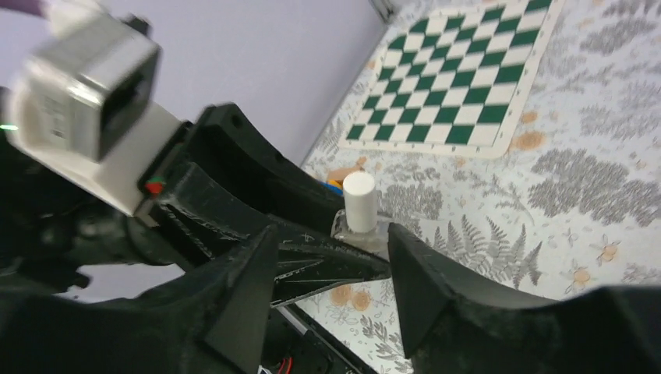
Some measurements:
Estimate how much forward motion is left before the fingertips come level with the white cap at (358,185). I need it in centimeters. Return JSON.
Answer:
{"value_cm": 1.9}
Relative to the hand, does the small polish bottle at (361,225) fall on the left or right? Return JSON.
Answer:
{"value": "right"}
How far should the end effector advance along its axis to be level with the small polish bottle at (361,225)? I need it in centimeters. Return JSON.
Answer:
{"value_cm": 1.2}
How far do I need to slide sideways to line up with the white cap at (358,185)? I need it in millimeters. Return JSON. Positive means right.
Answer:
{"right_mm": 12}
